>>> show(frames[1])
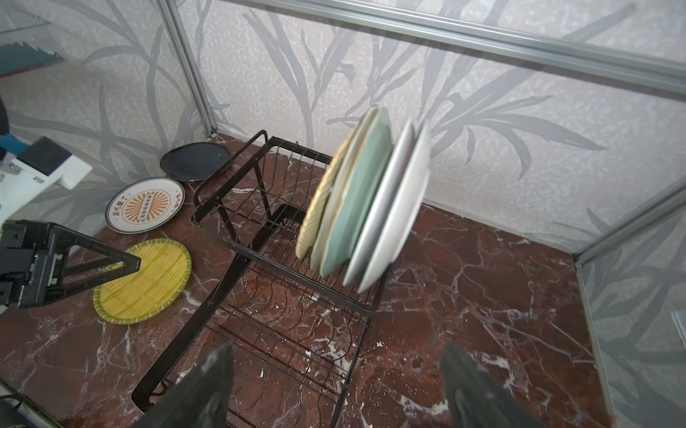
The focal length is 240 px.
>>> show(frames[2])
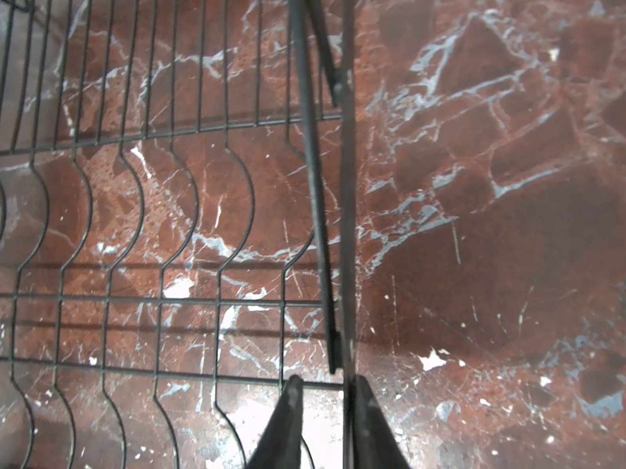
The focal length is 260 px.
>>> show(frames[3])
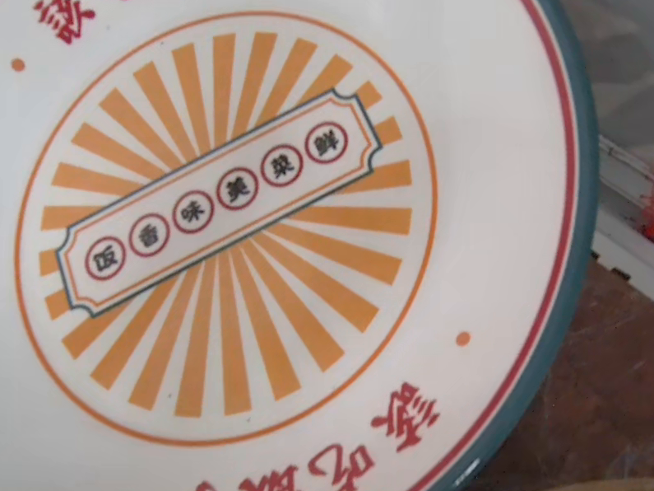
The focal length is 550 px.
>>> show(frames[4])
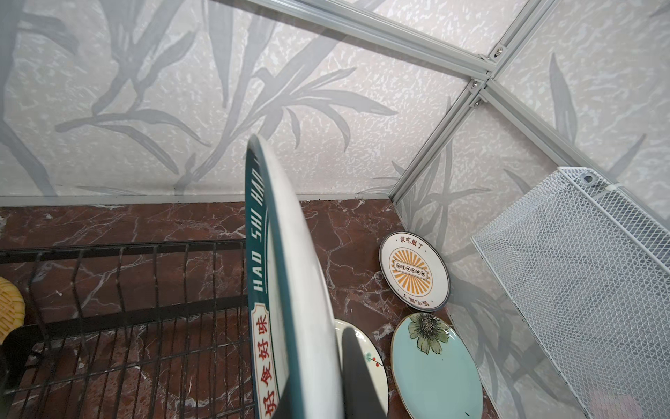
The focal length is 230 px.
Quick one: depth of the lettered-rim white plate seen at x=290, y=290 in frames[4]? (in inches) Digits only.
2.4
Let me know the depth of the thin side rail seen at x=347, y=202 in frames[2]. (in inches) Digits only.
6.1
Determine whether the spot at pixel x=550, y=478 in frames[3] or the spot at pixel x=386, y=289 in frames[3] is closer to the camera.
spot at pixel x=550, y=478 in frames[3]
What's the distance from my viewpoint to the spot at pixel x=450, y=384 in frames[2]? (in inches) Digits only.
5.2
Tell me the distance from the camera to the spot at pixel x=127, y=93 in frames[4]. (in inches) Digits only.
14.2
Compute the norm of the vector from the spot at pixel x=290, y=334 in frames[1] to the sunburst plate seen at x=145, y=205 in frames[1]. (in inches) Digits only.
19.9
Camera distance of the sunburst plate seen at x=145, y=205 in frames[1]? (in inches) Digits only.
25.1
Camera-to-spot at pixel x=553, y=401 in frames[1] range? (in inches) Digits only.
17.2
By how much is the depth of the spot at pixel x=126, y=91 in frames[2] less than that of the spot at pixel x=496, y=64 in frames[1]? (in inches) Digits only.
10.3
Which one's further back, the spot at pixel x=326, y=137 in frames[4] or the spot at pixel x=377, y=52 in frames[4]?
spot at pixel x=326, y=137 in frames[4]
